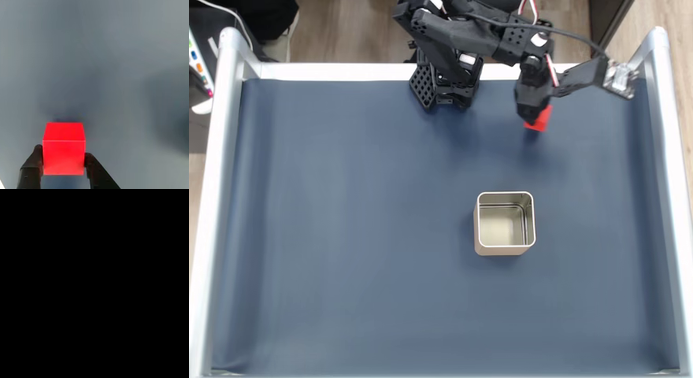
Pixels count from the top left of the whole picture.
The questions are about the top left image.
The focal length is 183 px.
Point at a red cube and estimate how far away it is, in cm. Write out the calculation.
Pixel: (63, 148)
Opposite edges: (63, 122), (63, 175)
Size in the image = 175 − 122 = 53 px
Physical size ≈ 4.3 cm
Distance from the camera = focal length × physical size ÷ size in the image = 183 × 4.3 ÷ 53 = 14.8 cm
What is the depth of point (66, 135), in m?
0.144
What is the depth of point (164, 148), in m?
0.194
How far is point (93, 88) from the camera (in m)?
0.181
